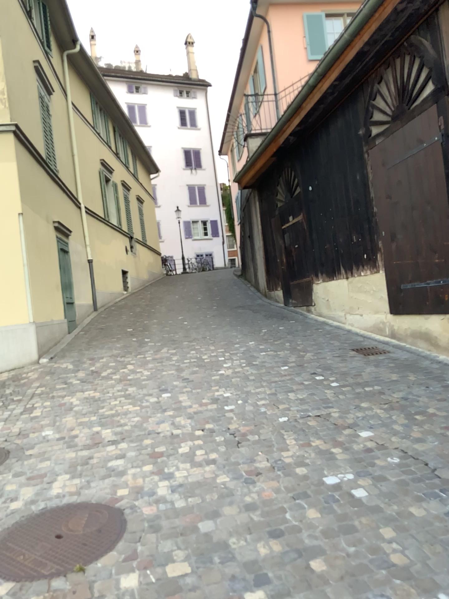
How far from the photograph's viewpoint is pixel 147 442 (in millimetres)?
4031

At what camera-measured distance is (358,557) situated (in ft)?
7.75

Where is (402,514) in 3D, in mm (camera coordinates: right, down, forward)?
(956, 1172, 2684)

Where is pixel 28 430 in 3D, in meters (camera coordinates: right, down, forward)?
(-1.84, 1.23, 4.62)

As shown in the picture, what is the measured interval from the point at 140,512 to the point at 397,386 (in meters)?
3.00

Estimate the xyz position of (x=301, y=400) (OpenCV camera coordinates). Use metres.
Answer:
(0.73, 0.98, 4.78)

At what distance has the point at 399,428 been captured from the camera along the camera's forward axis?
3.83m

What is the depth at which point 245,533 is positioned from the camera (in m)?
2.62

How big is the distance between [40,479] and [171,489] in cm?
101

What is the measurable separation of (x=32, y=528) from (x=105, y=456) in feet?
3.27

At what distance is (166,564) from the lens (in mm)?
2414

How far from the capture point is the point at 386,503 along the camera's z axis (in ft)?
9.22

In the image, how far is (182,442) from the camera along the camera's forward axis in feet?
13.0

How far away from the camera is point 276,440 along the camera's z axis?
3.84m

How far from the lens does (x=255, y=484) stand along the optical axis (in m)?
3.15
